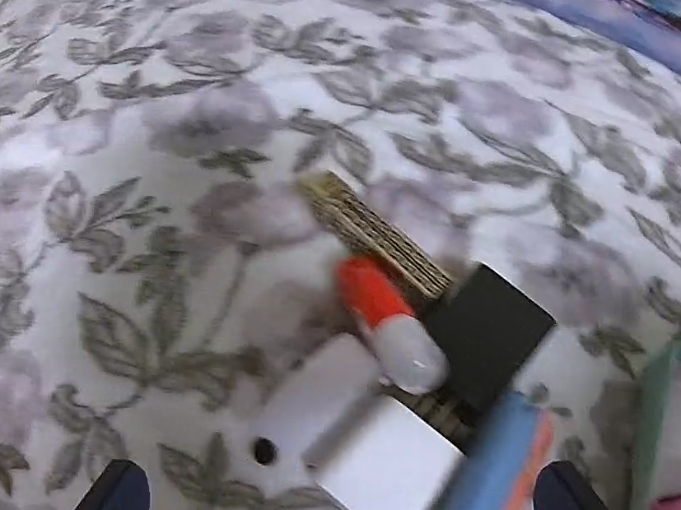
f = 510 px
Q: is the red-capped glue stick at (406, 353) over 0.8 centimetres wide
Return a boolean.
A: True
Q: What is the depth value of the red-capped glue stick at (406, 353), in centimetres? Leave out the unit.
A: 16.9
